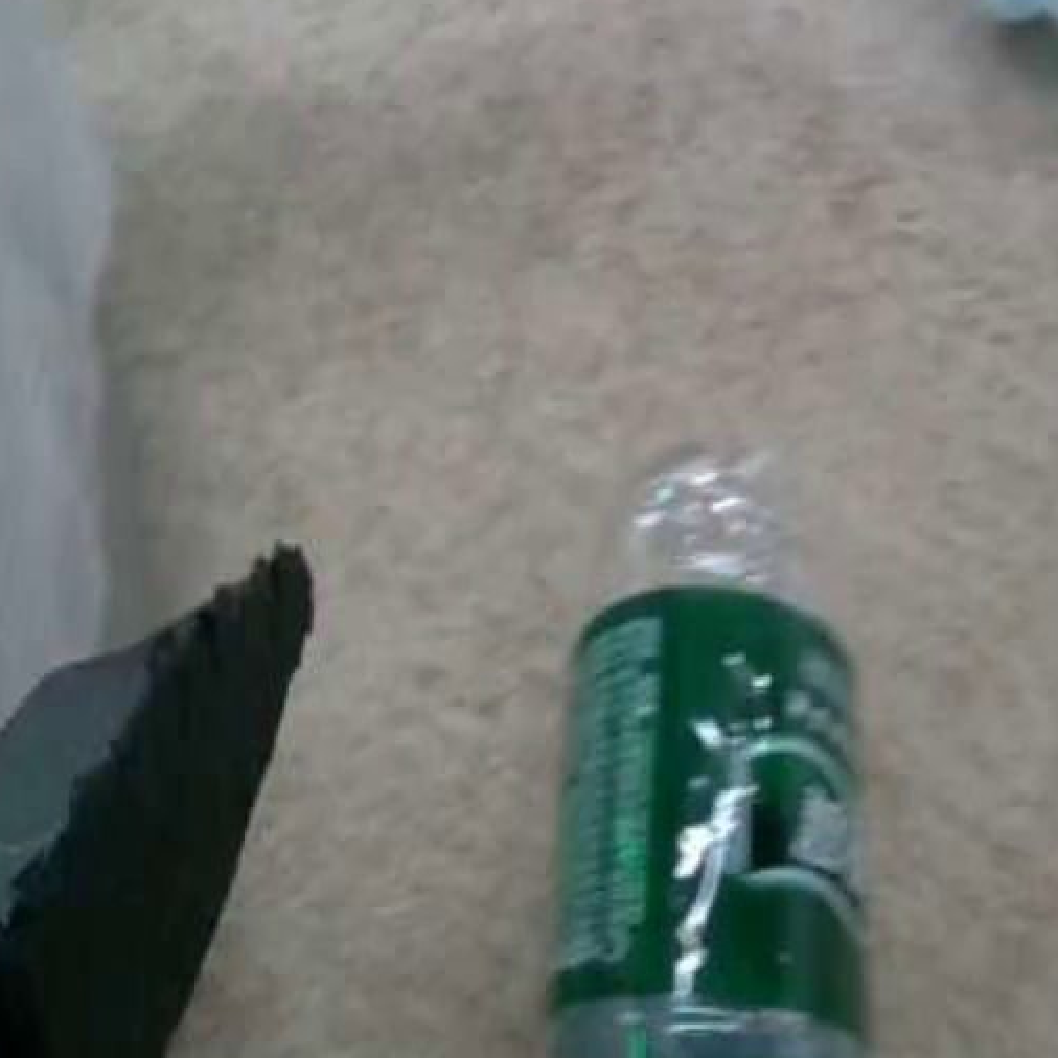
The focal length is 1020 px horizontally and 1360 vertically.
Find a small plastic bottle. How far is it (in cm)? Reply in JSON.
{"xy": [711, 983], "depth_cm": 15.4}
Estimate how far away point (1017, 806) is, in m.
0.235
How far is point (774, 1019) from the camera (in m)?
0.154
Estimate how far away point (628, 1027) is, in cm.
15.4
